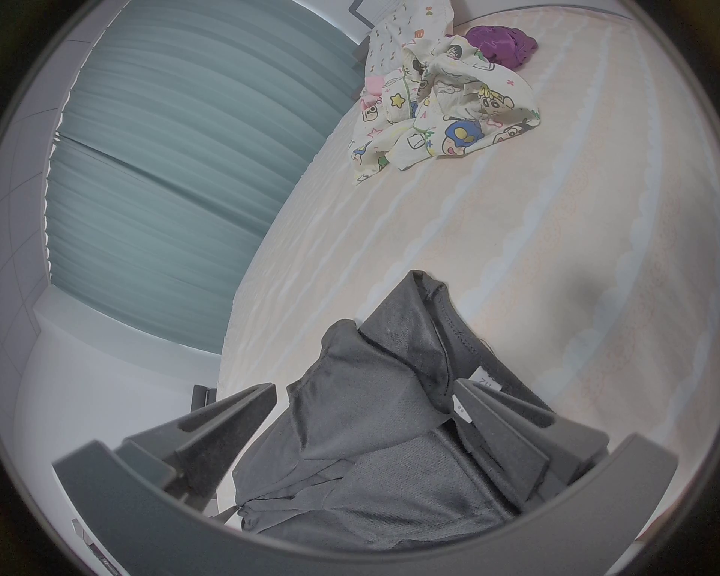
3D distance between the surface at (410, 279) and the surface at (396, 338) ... 51 millimetres
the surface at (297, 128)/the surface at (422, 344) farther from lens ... the surface at (297, 128)
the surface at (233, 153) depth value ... 1029 millimetres
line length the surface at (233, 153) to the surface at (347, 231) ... 1399 millimetres
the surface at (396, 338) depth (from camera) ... 151 millimetres
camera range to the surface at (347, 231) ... 304 millimetres
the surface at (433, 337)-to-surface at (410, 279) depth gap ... 31 millimetres
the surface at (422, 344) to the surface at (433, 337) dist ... 10 millimetres
